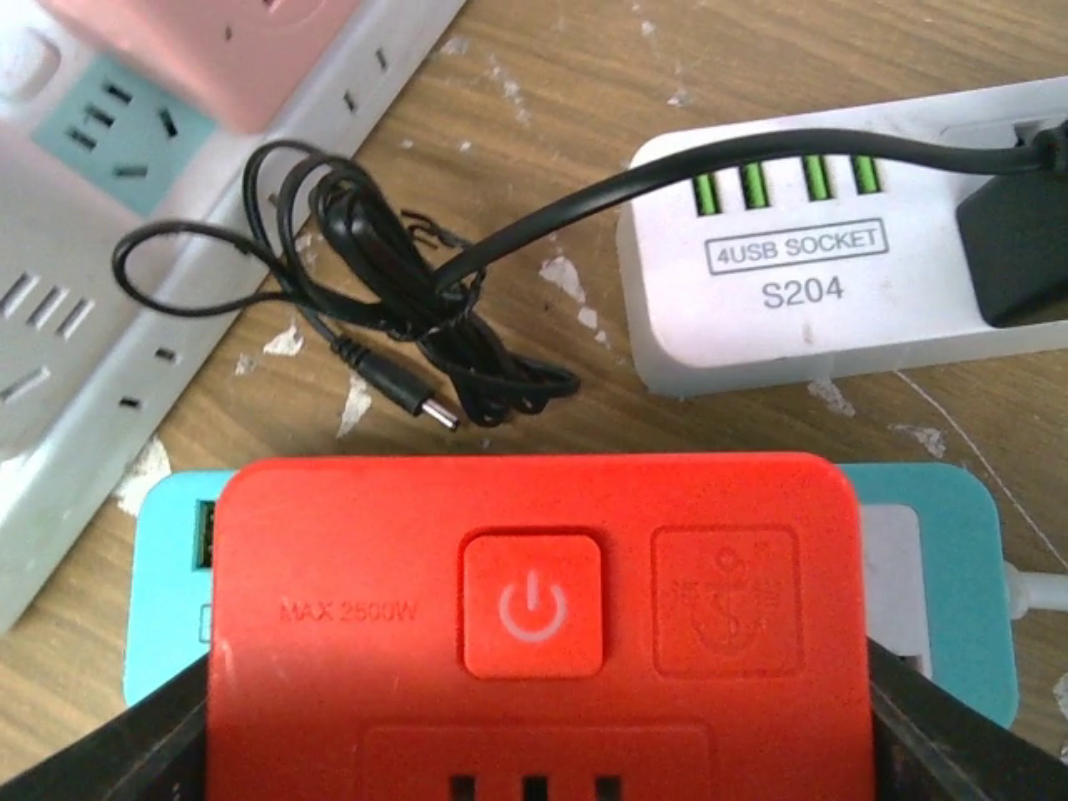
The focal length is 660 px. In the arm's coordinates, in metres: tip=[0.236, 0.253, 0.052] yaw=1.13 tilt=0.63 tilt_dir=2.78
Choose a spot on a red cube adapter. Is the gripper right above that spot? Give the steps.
Red cube adapter: pixel (546, 626)
Going straight down, the gripper lands at: (540, 627)
Gap right in the picture ≈ 0.003 m
Gap up in the picture ≈ 0.007 m
Picture right, in the arm's axes = (cos(yaw), sin(yaw)) = (cos(1.13), sin(1.13)) = (0.427, 0.904)
Picture up, in the arm's axes = (-sin(yaw), cos(yaw)) = (-0.904, 0.427)
Move = gap right × picture right + gap up × picture up = 0.003 × (0.427, 0.904) + 0.007 × (-0.904, 0.427) = (-0.005, 0.006) m
New position = tip + move = (0.236, 0.253) + (-0.005, 0.006) = (0.231, 0.259) m
Length of the move = √((-0.005)² + 0.006²) = 0.008 m
Lined up (within 0.02 m)? 0.008 < 0.02, so yes
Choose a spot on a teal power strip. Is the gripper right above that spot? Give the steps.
Teal power strip: pixel (970, 629)
Going straight down, the gripper lands at: (540, 627)
Gap right in the picture ≈ 0.073 m
Gap up in the picture ≈ -0.004 m
Picture right, in the arm's axes = (cos(yaw), sin(yaw)) = (cos(1.13), sin(1.13)) = (0.427, 0.904)
Picture up, in the arm's axes = (-sin(yaw), cos(yaw)) = (-0.904, 0.427)
Move = gap right × picture right + gap up × picture up = 0.073 × (0.427, 0.904) + (-0.004) × (-0.904, 0.427) = (0.035, 0.064) m
New position = tip + move = (0.236, 0.253) + (0.035, 0.064) = (0.271, 0.317) m
Length of the move = √(0.035² + 0.064²) = 0.073 m
Lined up (within 0.02 m)? 0.073 ≥ 0.02, so no
